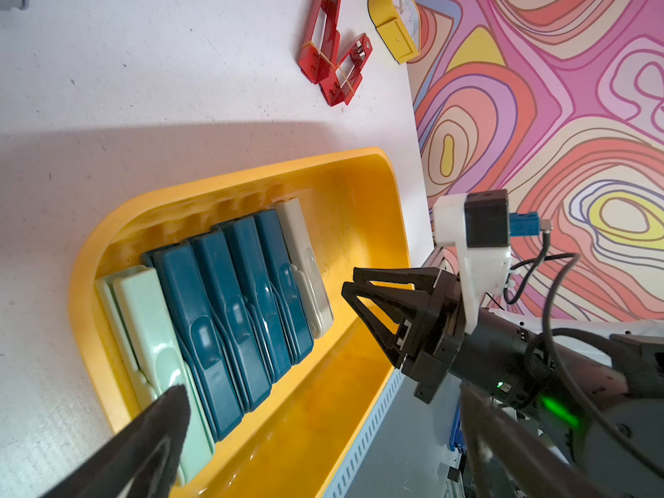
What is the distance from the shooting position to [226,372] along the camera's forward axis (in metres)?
0.20

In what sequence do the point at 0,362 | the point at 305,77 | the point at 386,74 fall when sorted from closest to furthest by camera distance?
the point at 0,362
the point at 305,77
the point at 386,74

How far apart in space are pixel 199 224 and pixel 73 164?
0.271 feet

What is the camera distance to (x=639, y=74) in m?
0.49

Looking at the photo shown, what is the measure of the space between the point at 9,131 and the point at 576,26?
30.75 inches

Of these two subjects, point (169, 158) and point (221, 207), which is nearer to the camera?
point (169, 158)

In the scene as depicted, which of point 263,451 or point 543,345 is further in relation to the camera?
point 263,451

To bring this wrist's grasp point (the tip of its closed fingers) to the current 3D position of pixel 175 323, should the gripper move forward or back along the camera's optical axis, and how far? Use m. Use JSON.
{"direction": "forward", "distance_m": 0.084}

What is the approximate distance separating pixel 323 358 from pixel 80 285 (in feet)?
0.90

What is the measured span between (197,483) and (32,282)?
17.7 cm

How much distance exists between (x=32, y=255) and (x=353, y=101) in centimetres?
40.5

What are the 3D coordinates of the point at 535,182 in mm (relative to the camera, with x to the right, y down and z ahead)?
(439, -135, 620)

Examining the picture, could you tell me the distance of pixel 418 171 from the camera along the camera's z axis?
64.2 cm

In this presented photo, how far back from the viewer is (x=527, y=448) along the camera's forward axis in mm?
69

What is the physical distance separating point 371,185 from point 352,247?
8.5 cm

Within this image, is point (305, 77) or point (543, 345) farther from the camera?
point (305, 77)

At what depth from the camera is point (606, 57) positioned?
0.51 meters

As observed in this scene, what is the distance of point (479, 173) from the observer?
671mm

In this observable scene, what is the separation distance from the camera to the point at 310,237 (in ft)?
1.08

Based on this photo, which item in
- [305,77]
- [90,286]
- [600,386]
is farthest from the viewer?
[305,77]

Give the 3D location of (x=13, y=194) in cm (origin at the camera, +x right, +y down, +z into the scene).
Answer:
(-17.1, -2.8, 14.1)

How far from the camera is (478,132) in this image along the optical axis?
2.117 ft

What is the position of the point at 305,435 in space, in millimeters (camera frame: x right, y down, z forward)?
(-26, 166, 267)

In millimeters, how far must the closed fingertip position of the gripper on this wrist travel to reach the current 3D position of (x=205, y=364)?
128

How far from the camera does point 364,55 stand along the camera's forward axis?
1.396ft

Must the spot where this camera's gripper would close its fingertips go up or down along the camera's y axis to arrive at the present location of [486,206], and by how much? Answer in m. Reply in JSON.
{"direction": "up", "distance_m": 0.075}

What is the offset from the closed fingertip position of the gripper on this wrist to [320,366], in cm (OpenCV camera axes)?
(-1.0, 8.3, 24.1)
